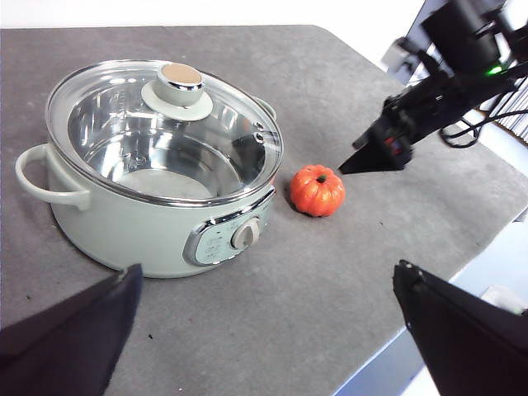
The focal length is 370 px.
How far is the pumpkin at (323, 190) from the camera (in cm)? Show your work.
Physical size ≈ 8.1 cm
Opposite edges: (290, 190), (344, 190)
Size in the image = 344 - 290 = 54 px
Distance from the camera = focal length · physical size / size in the image = 370 · 8.1 / 54 = 55.5 cm
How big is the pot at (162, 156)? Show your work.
Physical size ≈ 24.3 cm
Opposite edges: (46, 114), (265, 223)
Size in the image = √((265 - 46)² + (223 - 114)²) = 245 px
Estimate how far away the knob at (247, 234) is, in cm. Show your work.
Physical size ≈ 3.4 cm
Opposite edges: (233, 246), (257, 226)
Size in the image = √((257 - 233)² + (246 - 226)²) = 31 px
Distance from the camera = focal length · physical size / size in the image = 370 · 3.4 / 31 = 40.6 cm
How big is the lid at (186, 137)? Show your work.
Physical size ≈ 24.2 cm
Opposite edges: (47, 109), (281, 156)
Size in the image = √((281 - 47)² + (156 - 109)²) = 239 px
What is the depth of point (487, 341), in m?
0.086
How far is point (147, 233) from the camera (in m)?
0.351
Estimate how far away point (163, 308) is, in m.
0.409
